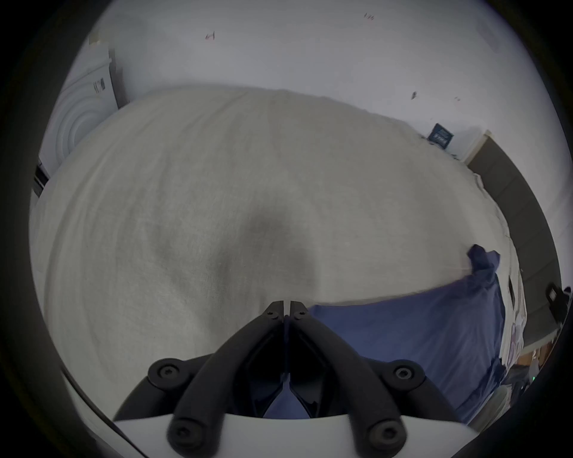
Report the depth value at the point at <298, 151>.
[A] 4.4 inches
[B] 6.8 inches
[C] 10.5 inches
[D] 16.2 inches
[C] 10.5 inches
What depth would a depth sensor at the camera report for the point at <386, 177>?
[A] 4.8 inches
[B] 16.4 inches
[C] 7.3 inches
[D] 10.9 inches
[D] 10.9 inches
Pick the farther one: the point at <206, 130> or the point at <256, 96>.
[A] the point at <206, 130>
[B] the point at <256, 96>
[B] the point at <256, 96>
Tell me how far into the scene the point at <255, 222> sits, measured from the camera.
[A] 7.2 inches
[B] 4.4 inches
[A] 7.2 inches
